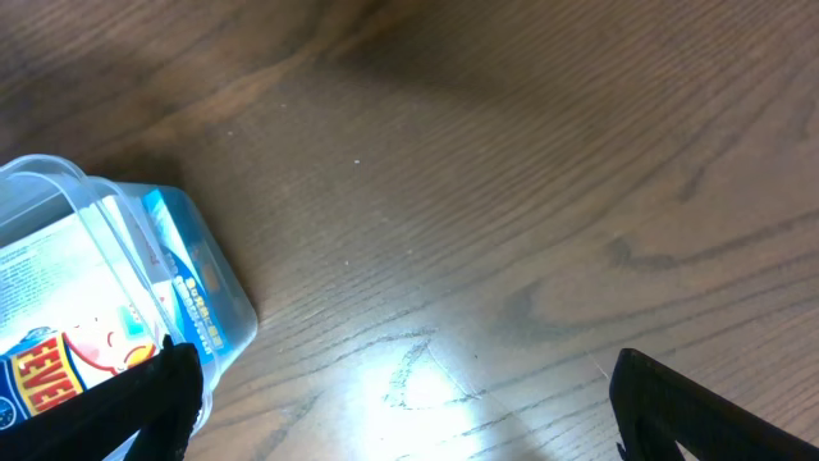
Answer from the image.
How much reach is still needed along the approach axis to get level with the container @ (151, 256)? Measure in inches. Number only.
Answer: 4.6
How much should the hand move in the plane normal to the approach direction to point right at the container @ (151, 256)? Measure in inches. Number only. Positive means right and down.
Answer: -5.3, 1.2
